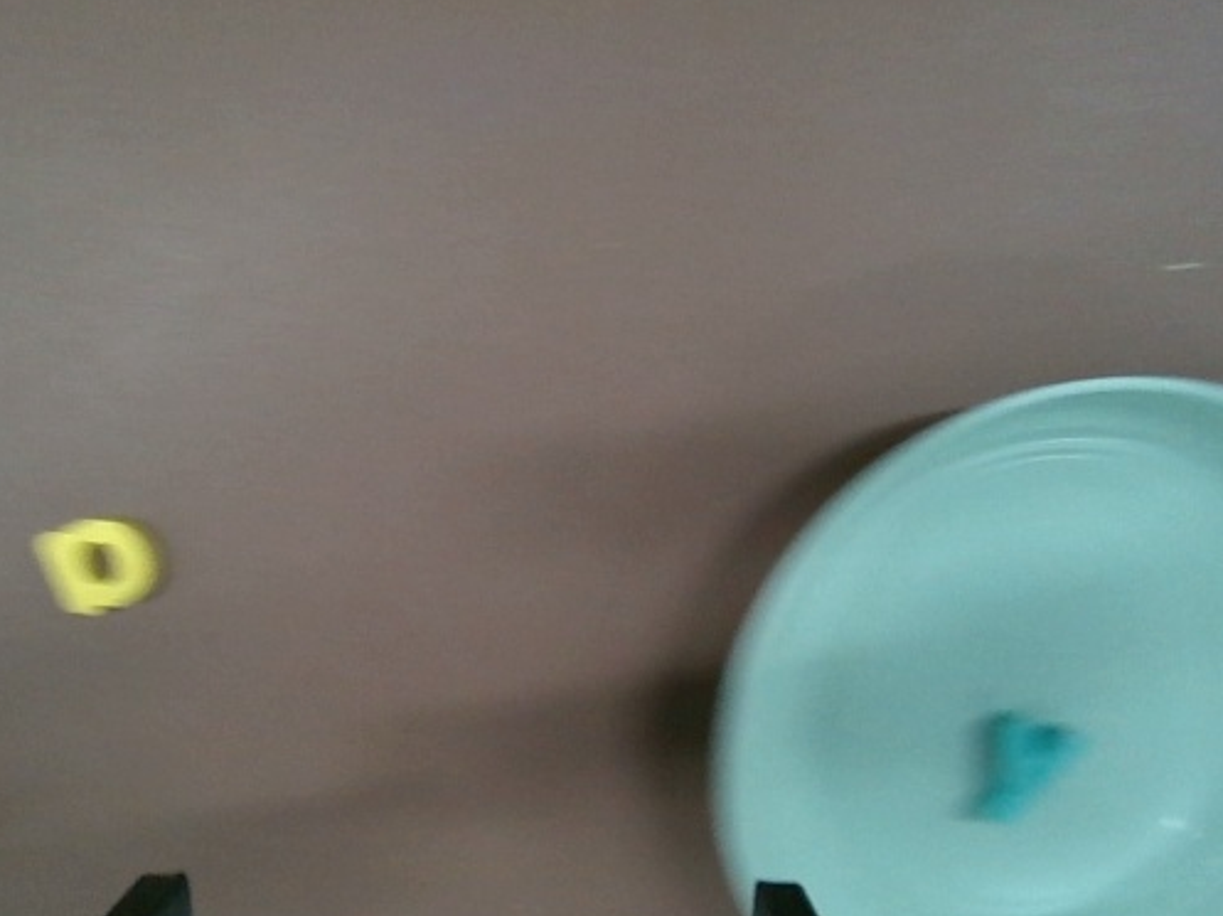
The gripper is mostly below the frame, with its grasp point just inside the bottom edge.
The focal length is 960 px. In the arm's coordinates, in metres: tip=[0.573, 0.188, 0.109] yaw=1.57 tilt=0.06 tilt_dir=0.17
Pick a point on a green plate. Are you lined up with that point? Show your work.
Green plate: pixel (1051, 700)
Where the gripper would land: (496, 694)
Gap right in the image ~ 0.159 m
Gap up in the image ~ -0.004 m
Image right, in the arm's axes = (cos(yaw), sin(yaw)) = (cos(1.57), sin(1.57)) = (0.001, 1.000)
Image up, in the arm's axes = (-sin(yaw), cos(yaw)) = (-1.000, 0.001)
Move = gap right * image right + gap up * image up = 0.159 * (0.001, 1.000) + (-0.004) * (-1.000, 0.001) = (0.004, 0.159) m
Goal = tip + move = (0.573, 0.188) + (0.004, 0.159) = (0.577, 0.347) m
Distance to move = sqrt(0.004**2 + 0.159**2) = 0.159 m
Lined up (within 0.02 m)? 0.159 >= 0.02, so no
